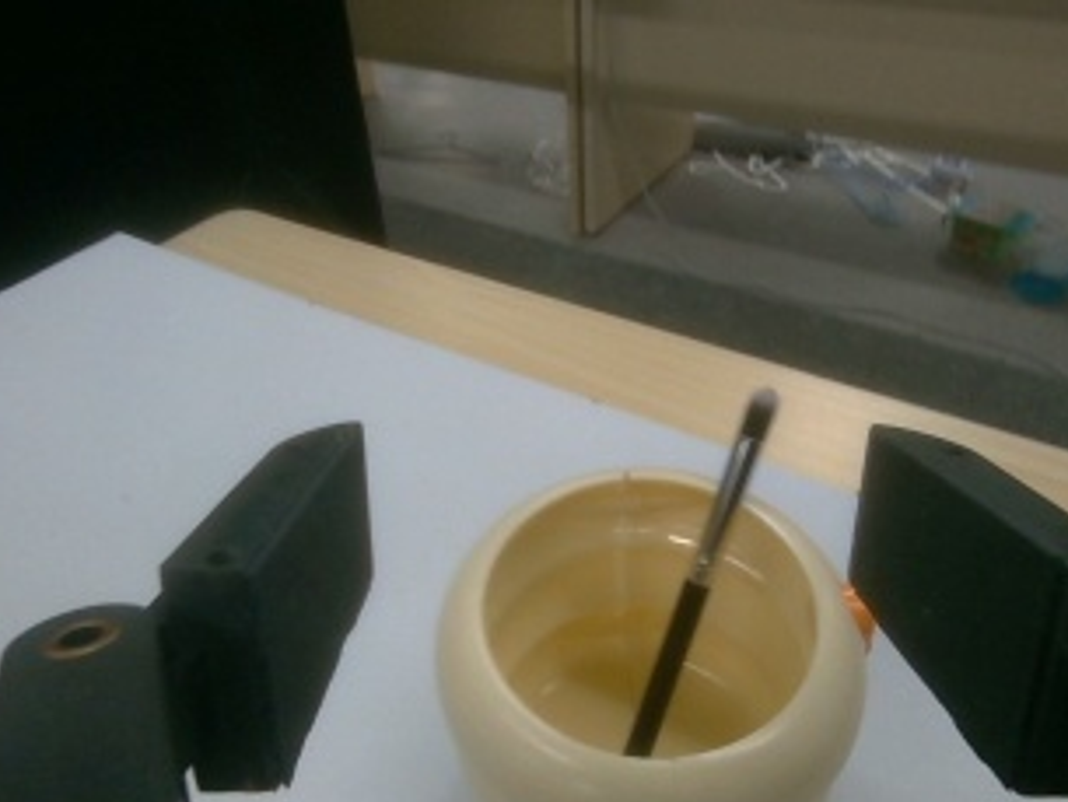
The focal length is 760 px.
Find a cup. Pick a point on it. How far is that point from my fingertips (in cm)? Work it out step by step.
Where the fingertips would meet: pixel (602, 464), depth ≈ 11.2 cm
Cup: pixel (572, 576), depth ≈ 23.4 cm
Forward = object depth - fingertip depth = 23.4 - 11.2 = 12.2 cm
Right of the fingertips ≈ 0.1 cm
Down from the fingertips ≈ 4.2 cm
Total distance = √(forward² + right² + down²) = √(12.2² + 0.1² + 4.2²) = 12.9 cm
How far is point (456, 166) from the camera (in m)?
2.170
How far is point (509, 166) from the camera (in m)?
2.154
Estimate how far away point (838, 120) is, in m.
1.410
